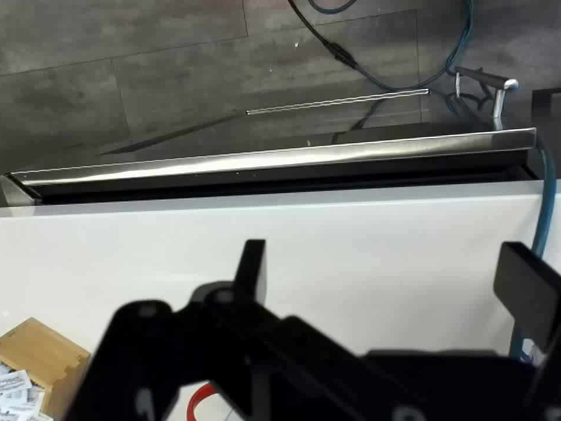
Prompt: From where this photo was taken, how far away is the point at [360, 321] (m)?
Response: I'd say 0.414 metres.

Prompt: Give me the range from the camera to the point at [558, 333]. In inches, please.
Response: Looks like 3.6 inches.

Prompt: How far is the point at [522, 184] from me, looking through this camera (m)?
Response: Around 0.350 metres.

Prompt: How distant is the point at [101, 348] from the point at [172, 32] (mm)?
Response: ~1356 millimetres

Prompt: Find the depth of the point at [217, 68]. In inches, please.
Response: The depth is 50.9 inches.

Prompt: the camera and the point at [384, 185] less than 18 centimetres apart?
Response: No.

